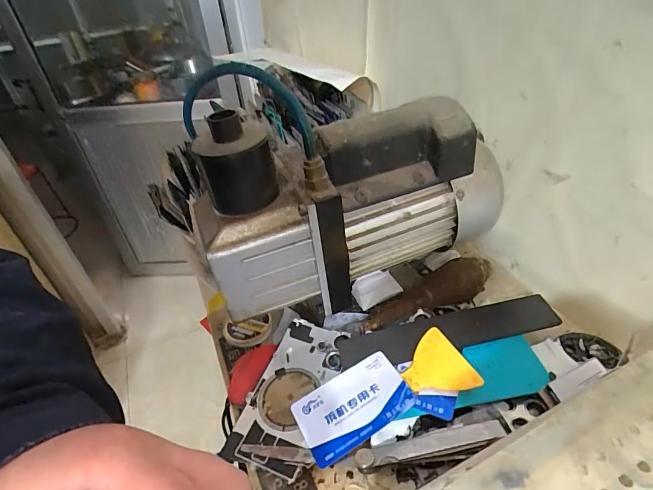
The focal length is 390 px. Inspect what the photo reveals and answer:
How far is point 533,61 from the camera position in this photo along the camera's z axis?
40.8cm

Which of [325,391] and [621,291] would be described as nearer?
[325,391]

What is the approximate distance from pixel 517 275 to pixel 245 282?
0.369 m

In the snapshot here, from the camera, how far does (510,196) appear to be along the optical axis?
475mm

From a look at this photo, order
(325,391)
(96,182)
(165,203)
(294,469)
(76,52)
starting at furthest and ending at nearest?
1. (76,52)
2. (96,182)
3. (165,203)
4. (325,391)
5. (294,469)

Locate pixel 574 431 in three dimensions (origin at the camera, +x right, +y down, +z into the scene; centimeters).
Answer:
(10.1, 7.6, 15.8)

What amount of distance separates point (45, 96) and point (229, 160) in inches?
63.35

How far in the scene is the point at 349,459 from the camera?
276mm

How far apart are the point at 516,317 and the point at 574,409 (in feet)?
0.608

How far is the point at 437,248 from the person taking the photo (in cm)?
38.8

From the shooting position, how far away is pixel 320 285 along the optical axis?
0.333 metres

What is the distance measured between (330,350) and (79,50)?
8.480 ft

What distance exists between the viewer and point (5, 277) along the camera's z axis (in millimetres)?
286

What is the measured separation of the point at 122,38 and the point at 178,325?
1.670 meters

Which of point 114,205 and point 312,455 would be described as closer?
point 312,455

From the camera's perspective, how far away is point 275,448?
0.951 ft

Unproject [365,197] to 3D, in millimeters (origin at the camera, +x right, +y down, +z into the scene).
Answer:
(32, -39, 319)

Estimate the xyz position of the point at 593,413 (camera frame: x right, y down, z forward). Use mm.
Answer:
(112, 71, 162)

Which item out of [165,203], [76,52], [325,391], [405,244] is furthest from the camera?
[76,52]

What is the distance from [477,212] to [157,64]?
79.89 inches

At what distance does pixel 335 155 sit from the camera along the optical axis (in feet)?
0.996

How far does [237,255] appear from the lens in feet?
0.939
